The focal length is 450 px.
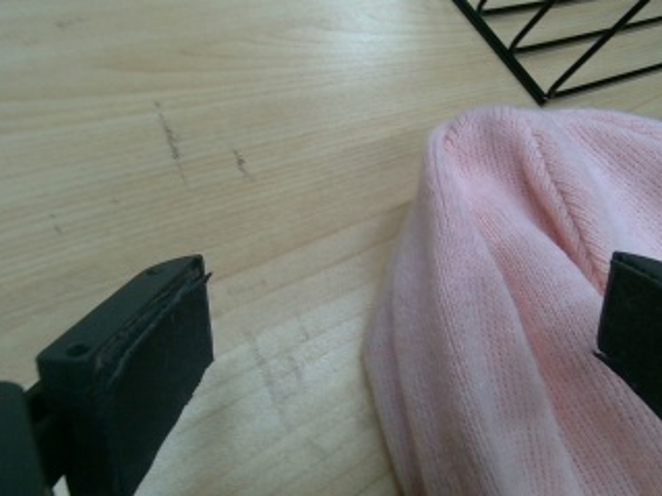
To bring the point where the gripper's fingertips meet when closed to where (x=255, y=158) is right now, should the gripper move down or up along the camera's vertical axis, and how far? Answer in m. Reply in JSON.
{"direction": "up", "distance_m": 0.042}

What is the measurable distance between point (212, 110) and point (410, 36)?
10.8 cm

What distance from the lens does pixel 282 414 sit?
0.131 metres

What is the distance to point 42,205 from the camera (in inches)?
6.05

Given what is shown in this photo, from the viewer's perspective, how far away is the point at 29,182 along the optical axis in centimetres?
15.7

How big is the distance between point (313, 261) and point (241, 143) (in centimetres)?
5.7

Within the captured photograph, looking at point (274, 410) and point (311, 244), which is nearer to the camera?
point (274, 410)

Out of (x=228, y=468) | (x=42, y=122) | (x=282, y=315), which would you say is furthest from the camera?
(x=42, y=122)

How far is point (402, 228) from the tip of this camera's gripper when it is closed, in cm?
4.4

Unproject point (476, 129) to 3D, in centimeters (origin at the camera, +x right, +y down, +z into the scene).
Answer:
(4.4, -3.6, 13.3)

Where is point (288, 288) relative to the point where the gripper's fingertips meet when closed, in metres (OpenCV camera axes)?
(-0.030, 0.006, 0.037)

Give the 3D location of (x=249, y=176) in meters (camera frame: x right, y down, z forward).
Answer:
(-0.030, -0.027, 0.169)

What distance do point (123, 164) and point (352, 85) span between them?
100 millimetres

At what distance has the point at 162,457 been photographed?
12.3 cm

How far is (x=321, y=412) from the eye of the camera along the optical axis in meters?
0.132

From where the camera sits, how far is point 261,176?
0.557 feet

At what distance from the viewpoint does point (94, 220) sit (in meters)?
0.153

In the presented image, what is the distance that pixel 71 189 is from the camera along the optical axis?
0.517 feet

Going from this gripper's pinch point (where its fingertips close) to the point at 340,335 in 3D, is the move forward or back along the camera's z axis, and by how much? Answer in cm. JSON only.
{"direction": "forward", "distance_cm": 3.1}

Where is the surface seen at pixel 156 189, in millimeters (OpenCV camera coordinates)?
(-61, -21, 162)

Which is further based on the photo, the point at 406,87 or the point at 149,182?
the point at 406,87

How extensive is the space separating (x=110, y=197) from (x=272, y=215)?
5.5 centimetres

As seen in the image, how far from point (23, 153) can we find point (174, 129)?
5.1cm

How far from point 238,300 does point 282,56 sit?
0.384ft

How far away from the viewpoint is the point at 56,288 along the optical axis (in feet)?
0.463

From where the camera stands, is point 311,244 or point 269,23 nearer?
point 311,244

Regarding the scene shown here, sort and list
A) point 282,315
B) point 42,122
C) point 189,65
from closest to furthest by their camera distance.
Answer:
point 282,315 < point 42,122 < point 189,65
